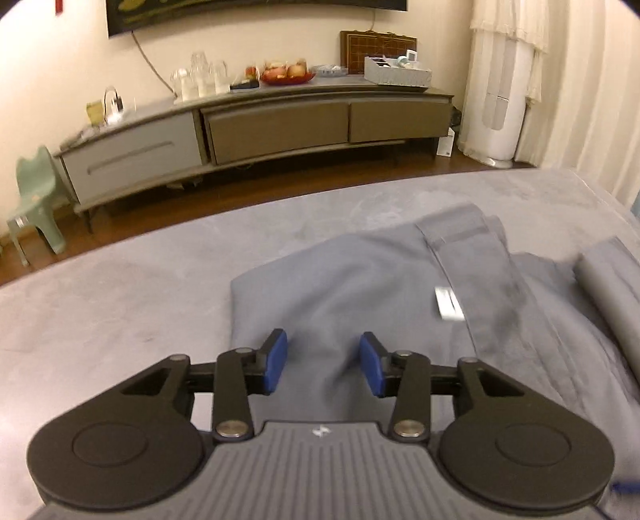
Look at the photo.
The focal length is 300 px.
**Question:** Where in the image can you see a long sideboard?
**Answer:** x=259, y=124

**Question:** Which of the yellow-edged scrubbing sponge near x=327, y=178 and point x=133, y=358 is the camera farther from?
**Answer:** no yellow-edged scrubbing sponge in this image

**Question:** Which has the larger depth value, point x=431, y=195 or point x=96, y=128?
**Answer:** point x=96, y=128

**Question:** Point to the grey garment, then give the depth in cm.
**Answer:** x=359, y=280, 16.8 centimetres

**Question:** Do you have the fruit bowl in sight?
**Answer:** yes

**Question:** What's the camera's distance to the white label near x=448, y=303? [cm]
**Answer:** 15.6

